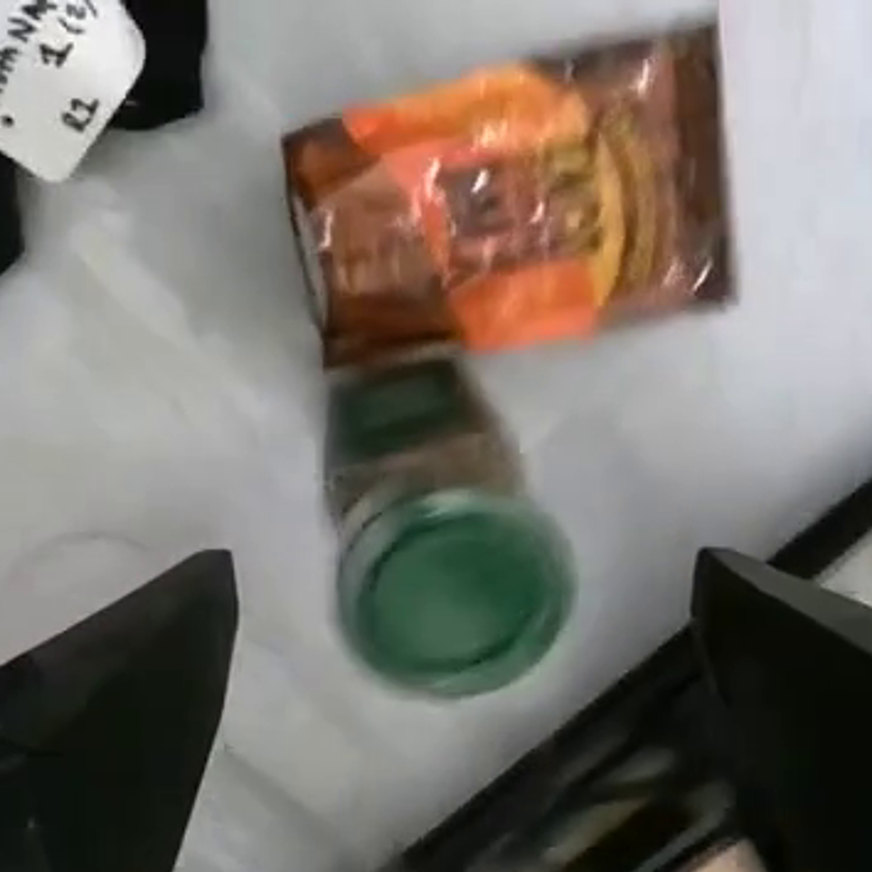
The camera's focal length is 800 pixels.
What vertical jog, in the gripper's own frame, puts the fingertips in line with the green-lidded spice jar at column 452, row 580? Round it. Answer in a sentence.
The gripper's vertical error to the green-lidded spice jar at column 452, row 580, expressed in its own frame, is 2 cm down.
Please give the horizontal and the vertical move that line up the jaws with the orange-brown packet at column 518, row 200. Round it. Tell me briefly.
2 cm right and 4 cm up, then it's aligned.
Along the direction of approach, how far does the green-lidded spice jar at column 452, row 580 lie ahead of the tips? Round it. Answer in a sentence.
It's 4 cm.
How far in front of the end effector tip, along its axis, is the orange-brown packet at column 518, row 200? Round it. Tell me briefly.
Roughly 14 cm.
